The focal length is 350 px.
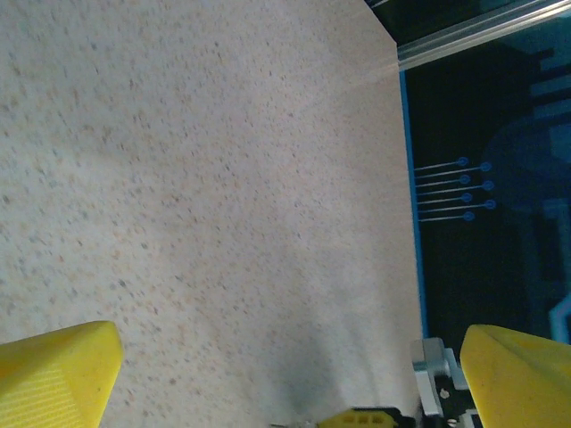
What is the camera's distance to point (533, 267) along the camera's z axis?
607 mm

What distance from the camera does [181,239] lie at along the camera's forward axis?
24.3cm

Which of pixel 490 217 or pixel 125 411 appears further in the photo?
pixel 490 217

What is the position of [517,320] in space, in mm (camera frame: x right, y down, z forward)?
(415, 192, 616)

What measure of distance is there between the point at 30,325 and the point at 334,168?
346mm

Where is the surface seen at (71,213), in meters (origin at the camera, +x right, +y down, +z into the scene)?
(-0.116, 0.000, 0.187)

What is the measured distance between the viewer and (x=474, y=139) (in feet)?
2.240

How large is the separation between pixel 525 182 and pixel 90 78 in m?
0.695

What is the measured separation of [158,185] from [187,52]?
0.111 metres

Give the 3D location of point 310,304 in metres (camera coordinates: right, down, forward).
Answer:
(0.026, 0.094, 0.361)

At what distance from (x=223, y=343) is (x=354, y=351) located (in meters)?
0.224

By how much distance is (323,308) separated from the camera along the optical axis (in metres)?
0.381

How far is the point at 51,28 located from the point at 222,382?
0.826 ft

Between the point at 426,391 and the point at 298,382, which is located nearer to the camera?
the point at 426,391

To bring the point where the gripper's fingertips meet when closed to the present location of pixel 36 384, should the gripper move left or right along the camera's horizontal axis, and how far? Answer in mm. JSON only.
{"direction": "left", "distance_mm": 48}

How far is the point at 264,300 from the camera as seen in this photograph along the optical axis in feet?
1.001

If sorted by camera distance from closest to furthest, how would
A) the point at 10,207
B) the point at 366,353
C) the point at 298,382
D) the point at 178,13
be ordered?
the point at 10,207, the point at 178,13, the point at 298,382, the point at 366,353

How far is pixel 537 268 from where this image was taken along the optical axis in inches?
23.80

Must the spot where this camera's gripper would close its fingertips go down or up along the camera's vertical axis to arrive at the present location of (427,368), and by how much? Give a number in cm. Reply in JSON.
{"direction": "down", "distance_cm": 6.8}

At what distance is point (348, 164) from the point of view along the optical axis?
0.472m

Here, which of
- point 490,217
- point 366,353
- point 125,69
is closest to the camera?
point 125,69

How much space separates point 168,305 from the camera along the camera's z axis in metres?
0.228

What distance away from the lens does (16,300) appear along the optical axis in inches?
6.44

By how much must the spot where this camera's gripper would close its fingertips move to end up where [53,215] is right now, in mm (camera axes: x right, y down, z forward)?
(-123, -33, 88)

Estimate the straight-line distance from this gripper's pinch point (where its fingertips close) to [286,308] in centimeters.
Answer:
24.3

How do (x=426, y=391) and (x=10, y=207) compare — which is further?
(x=426, y=391)

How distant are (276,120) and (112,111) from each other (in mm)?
169
